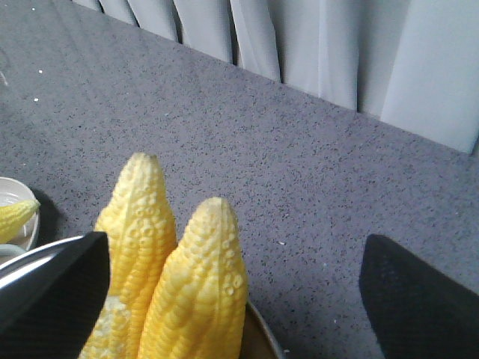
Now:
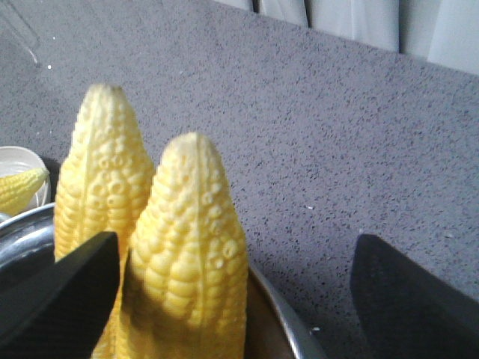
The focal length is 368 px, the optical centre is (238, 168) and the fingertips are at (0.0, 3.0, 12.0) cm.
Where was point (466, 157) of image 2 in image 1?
[410, 204]
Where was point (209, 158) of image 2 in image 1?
[228, 216]
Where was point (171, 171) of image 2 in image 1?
[202, 225]
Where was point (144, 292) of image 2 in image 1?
[174, 311]
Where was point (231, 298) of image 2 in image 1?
[236, 318]
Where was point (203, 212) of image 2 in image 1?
[222, 254]
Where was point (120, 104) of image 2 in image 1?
[156, 168]
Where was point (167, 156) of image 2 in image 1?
[199, 213]
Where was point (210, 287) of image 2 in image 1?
[223, 309]
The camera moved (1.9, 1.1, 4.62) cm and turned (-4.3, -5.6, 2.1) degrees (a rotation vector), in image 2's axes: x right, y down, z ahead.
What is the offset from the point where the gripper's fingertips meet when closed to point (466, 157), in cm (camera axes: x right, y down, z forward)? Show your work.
In image 1: (410, 204)
Lens distortion: small
Corrected for the turn = (410, 204) rotated by (4.3, 5.6, -2.1) degrees = (456, 170)
Shift in y = 170 - 157 = 13 px
Pixels from centre = 170 - 168 = 2 px
Depth = (focal length * move down - pixels from centre * move ahead) / shift = (368 * 1.1 - 2 * 4.62) / 13 = (404.8 - 9.24) / 13 = 395.56 / 13 = 30.4 cm
Right of the camera ~ 18.6 cm
Down from the camera ~ -0.9 cm
From the fingertips = (right, down, depth) - fingertips = (18.6, -0.9, 30.4) - (0.0, 3.0, 12.0) = (18.6, -3.9, 18.4) cm
Would closing now pinch that exact spot? no
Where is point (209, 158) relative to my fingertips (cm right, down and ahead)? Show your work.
In image 1: (228, 216)
Lens distortion: small
Corrected for the turn = (228, 216) rotated by (4.3, 5.6, -2.1) degrees = (265, 188)
Shift in x = 265 - 209 = 56 px
Pixels from centre = 265 - 238 = 27 px
Depth = (focal length * move right - pixels from centre * move ahead) / shift = (368 * 1.9 - 27 * 4.62) / 56 = (699.2 - 124.74) / 56 = 574.46 / 56 = 10.3 cm
Right of the camera = (x - centre x) * depth / focal length = (209 - 238) * 10.3 / 368 = -0.8 cm
Down from the camera = (y - centre y) * depth / focal length = (158 - 168) * 10.3 / 368 = -0.3 cm
From the fingertips = (right, down, depth) - fingertips = (-0.8, -0.3, 10.3) - (0.0, 3.0, 12.0) = (-0.8, -3.3, -1.7) cm
Would closing now pinch that exact spot? no
